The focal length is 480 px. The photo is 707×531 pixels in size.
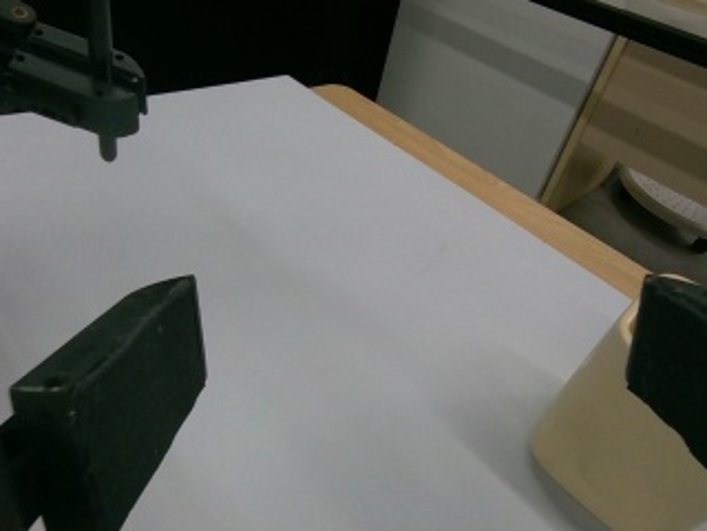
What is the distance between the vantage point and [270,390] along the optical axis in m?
0.28

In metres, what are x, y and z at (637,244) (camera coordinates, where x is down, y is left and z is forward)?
(-0.073, -0.989, 1.621)

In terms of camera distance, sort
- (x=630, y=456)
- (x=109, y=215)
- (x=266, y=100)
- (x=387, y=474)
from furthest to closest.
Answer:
(x=266, y=100)
(x=109, y=215)
(x=387, y=474)
(x=630, y=456)

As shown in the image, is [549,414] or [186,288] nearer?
[186,288]

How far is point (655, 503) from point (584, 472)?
0.03m

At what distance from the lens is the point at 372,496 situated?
0.796ft

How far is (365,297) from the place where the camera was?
0.35 meters

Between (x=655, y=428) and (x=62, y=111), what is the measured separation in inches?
10.47

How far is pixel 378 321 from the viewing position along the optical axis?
33.5 cm

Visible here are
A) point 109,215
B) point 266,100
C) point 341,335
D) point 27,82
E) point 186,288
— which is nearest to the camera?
point 186,288

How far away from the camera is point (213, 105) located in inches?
21.55

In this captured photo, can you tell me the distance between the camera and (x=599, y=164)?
1708 millimetres

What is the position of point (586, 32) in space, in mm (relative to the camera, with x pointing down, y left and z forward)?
(-634, -635, 1270)

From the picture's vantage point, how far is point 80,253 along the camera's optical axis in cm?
34.1

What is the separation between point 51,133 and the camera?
45.1 cm

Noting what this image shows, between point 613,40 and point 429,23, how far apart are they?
628 mm

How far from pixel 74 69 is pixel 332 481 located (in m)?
0.21

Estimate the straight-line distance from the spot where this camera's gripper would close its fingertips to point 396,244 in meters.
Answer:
0.30

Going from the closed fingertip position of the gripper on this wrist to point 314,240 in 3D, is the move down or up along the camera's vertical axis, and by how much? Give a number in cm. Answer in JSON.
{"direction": "up", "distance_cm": 2.7}

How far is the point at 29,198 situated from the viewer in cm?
37.9

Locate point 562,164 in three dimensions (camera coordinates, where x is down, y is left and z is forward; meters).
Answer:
(-0.313, -0.652, 1.464)

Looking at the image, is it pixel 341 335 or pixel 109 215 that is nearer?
pixel 341 335

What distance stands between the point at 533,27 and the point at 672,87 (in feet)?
1.38

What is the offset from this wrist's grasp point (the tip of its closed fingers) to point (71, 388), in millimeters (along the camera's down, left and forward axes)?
(8, 47, -54)

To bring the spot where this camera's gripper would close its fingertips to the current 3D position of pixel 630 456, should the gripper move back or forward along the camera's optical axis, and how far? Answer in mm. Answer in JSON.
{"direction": "forward", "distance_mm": 99}

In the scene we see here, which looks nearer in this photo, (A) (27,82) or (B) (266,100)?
(A) (27,82)

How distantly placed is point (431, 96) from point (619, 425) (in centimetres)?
166.7
